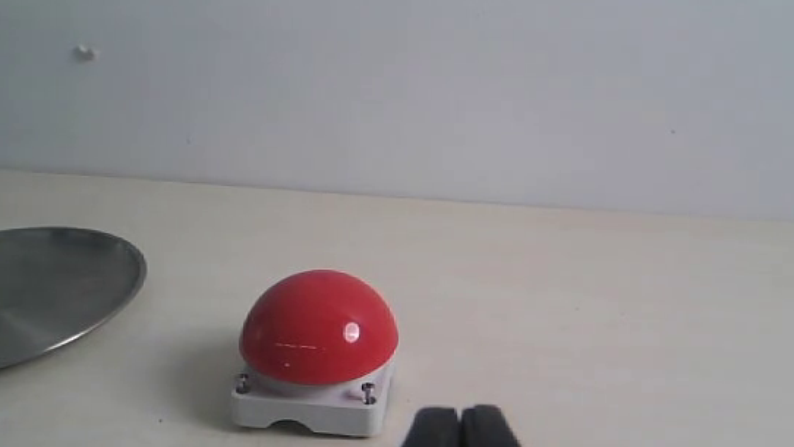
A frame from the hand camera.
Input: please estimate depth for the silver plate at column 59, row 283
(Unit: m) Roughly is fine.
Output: Roughly 0.54 meters from the viewpoint.
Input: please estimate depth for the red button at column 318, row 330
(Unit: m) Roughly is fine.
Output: Roughly 0.39 meters from the viewpoint.
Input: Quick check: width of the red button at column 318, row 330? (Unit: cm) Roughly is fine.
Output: I'd put it at 9 centimeters.
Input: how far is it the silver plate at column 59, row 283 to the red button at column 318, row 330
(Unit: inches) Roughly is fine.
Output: approx 11 inches
